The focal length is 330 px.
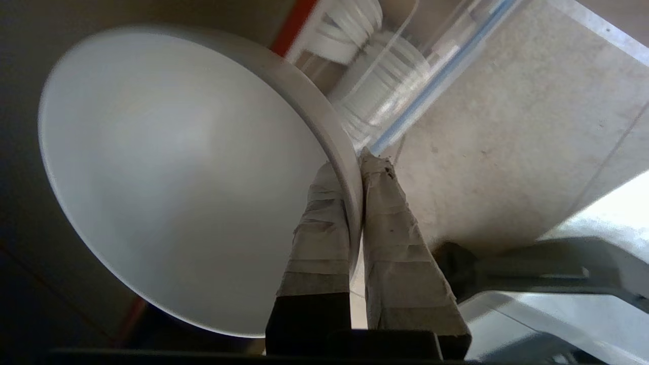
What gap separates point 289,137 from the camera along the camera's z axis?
13.4 centimetres

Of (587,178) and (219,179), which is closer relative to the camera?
(219,179)

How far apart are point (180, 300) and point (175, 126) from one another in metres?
0.075

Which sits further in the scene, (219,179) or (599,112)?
(599,112)

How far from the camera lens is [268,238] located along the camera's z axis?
15.3 centimetres

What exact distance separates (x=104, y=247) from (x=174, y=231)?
0.089 feet

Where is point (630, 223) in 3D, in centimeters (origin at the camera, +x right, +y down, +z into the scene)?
(52.1, 6.4, 55.3)

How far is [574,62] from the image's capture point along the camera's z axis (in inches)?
19.20

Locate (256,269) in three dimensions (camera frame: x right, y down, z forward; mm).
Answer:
(-32, 39, 151)

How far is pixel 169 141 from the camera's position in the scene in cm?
13.7

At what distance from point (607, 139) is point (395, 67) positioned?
1.410 ft

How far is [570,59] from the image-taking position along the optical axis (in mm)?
488

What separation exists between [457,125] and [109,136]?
55.8cm

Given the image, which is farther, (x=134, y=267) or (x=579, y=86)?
(x=579, y=86)

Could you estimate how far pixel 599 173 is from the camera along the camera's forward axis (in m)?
0.539

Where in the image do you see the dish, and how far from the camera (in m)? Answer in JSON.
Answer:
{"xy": [172, 173], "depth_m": 0.143}

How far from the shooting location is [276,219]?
15.2cm

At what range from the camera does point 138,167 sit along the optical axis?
13.6 cm
